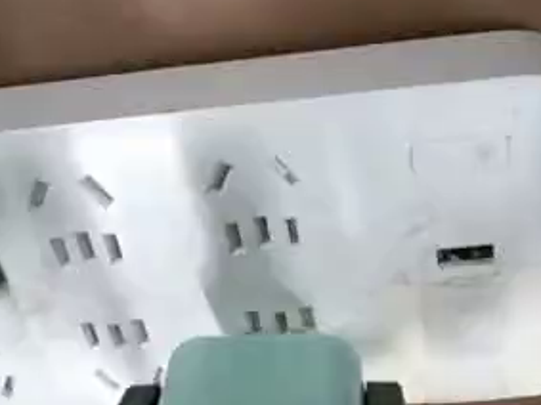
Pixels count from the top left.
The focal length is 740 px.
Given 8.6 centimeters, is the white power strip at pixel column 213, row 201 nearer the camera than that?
nope

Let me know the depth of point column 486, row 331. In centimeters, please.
17.3 centimeters

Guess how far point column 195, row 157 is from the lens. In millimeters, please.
156 millimeters

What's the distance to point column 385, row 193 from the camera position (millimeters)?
156 millimeters

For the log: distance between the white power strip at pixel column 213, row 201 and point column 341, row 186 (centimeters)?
2.8 centimeters

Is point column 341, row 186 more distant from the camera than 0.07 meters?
yep

